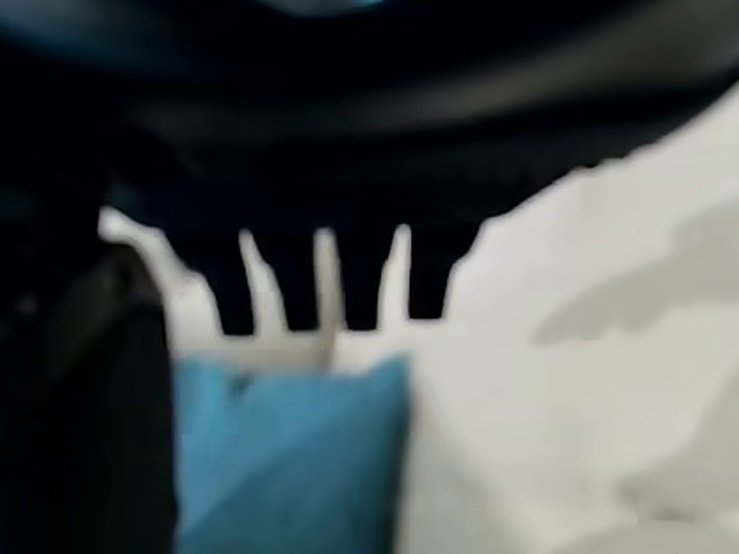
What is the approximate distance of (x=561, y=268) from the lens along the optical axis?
0.330 metres

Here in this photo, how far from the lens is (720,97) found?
7.7 cm

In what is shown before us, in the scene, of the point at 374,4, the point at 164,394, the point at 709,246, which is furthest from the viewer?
the point at 709,246

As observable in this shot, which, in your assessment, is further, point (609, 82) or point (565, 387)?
point (565, 387)

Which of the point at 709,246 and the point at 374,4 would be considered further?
the point at 709,246

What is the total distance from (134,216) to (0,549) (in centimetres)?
4.1

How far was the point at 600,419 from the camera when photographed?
0.268 meters

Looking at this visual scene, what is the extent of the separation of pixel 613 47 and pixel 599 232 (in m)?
0.282

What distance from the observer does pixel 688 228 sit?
275 millimetres

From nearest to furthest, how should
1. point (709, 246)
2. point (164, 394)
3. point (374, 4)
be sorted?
point (374, 4), point (164, 394), point (709, 246)

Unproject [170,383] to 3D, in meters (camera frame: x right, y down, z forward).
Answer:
(-0.029, 0.015, 0.075)

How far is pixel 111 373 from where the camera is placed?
0.066 m

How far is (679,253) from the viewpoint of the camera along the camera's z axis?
274mm

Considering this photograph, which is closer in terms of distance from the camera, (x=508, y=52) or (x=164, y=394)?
(x=508, y=52)

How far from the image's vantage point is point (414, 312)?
137 mm

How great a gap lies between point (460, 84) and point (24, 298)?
50mm

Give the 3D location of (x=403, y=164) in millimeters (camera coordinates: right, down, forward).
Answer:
(4, -13, 67)

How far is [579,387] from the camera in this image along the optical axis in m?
0.287

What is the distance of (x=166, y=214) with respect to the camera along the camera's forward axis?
6.9 cm

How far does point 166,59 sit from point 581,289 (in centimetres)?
29.9

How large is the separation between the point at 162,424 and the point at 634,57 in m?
0.073

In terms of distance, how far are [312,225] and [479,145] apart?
0.025m

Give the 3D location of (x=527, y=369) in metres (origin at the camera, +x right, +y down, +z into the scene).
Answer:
(0.096, 0.057, 0.325)
